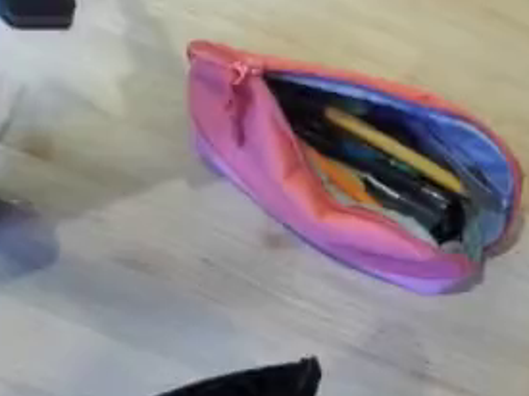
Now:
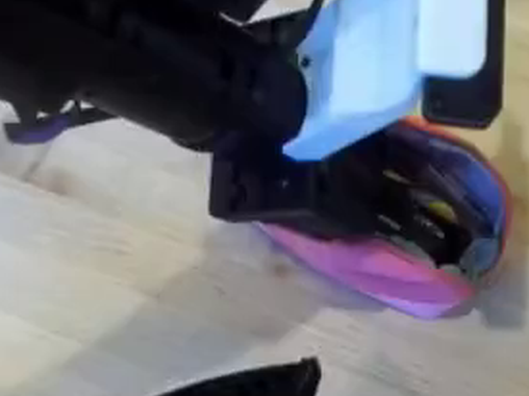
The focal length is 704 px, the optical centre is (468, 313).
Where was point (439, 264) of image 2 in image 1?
[441, 242]
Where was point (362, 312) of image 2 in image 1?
[359, 287]
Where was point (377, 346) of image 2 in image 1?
[375, 324]
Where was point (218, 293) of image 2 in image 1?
[206, 265]
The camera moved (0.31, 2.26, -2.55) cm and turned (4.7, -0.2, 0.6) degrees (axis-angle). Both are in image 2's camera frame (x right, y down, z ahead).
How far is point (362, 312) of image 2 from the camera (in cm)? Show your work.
Same point in image 1: (359, 287)
Lens distortion: small
With the camera's turn undone = (359, 287) rotated by (-4.7, 0.2, -0.6) degrees = (362, 346)
Disparity in y = 346 − 312 = 34 px
Pixels from centre = 346 − 313 = 33 px
Depth = (focal length × move down − pixels from centre × move ahead) / disparity = (704 × 2.26 − 33 × (-2.55)) / 34 = (1591.04 − (-84.15)) / 34 = 1675.19 / 34 = 49.3 cm
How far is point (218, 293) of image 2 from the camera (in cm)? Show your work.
Same point in image 1: (206, 265)
Lens distortion: small
With the camera's turn undone = (206, 265) rotated by (-4.7, 0.2, -0.6) degrees = (209, 326)
Disparity in y = 326 − 293 = 33 px
Pixels from centre = 326 − 313 = 13 px
Depth = (focal length × move down − pixels from centre × move ahead) / disparity = (704 × 2.26 − 13 × (-2.55)) / 33 = (1591.04 − (-33.15)) / 33 = 1624.19 / 33 = 49.2 cm
